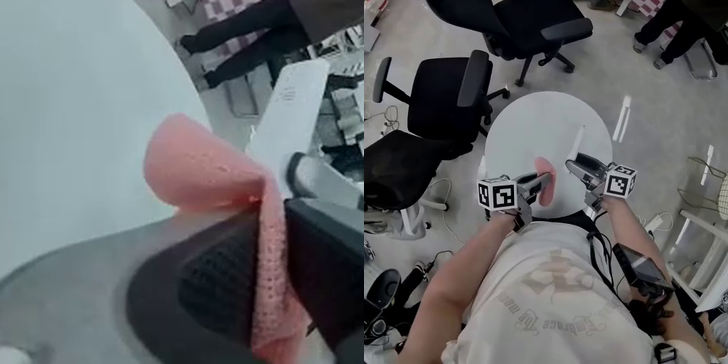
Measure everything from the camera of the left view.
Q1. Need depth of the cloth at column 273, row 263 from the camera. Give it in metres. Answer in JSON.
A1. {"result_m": 0.107}

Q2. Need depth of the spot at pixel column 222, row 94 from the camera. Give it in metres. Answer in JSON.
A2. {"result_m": 1.868}

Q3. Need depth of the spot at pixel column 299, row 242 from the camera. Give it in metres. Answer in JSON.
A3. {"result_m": 0.100}

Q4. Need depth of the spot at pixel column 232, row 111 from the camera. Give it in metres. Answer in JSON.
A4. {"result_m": 1.956}

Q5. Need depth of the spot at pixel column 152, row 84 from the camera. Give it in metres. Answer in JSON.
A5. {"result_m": 0.348}

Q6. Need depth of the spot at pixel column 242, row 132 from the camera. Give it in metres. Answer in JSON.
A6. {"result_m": 2.037}

